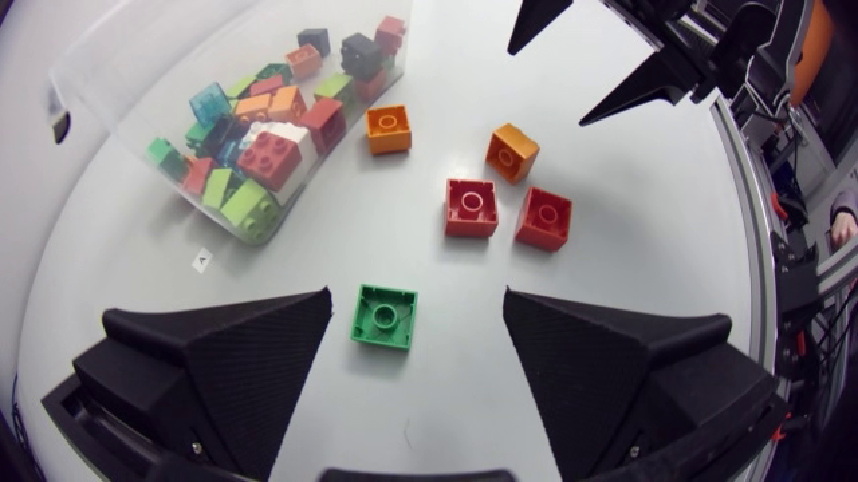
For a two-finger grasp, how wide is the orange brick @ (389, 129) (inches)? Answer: 1.3
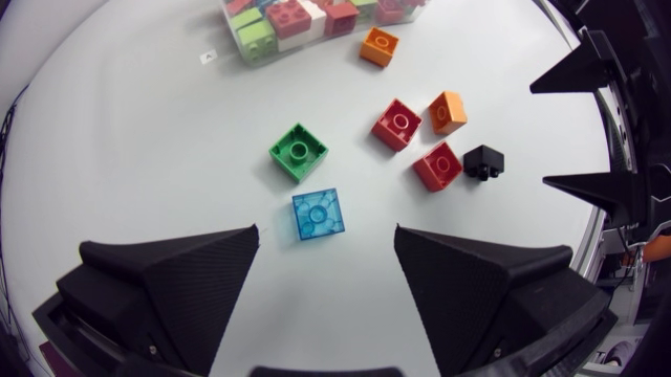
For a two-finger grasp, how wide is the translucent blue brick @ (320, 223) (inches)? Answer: 1.3
